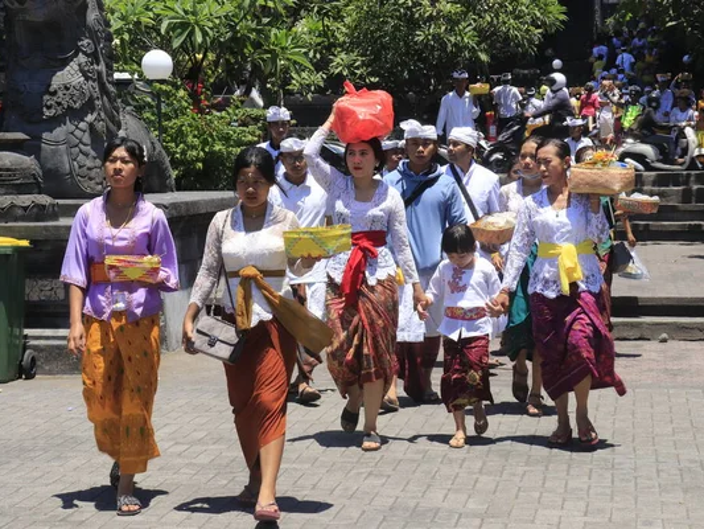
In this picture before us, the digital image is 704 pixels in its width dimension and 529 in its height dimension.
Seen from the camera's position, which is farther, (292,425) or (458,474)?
(292,425)

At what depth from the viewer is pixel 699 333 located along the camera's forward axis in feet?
45.4

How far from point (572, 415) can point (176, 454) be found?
8.42ft

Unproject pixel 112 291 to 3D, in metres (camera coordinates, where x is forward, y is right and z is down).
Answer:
(7.60, -1.13, 0.13)

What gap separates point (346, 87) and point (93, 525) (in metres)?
3.12

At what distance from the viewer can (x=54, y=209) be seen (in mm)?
12139

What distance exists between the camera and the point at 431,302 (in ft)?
30.1

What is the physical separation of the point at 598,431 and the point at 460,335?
103cm

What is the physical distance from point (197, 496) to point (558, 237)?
256 centimetres

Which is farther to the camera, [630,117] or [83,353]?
[630,117]

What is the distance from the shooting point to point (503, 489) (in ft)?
25.7

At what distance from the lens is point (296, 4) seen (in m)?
28.4

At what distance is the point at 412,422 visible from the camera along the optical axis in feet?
32.1

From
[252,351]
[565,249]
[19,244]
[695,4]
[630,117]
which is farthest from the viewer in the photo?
[630,117]

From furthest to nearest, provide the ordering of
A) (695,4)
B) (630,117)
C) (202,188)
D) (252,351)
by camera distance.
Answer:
(630,117)
(695,4)
(202,188)
(252,351)

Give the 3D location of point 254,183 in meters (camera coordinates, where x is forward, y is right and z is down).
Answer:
(7.53, -0.46, -0.38)

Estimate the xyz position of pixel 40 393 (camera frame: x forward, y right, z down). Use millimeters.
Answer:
(10935, -2122, 877)

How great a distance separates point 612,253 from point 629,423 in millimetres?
2243

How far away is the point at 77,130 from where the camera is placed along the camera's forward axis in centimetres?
1272

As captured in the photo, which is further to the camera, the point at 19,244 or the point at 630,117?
the point at 630,117

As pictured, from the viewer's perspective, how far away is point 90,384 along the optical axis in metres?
7.62

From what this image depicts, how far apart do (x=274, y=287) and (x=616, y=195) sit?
95.2 inches

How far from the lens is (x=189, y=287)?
13.3m
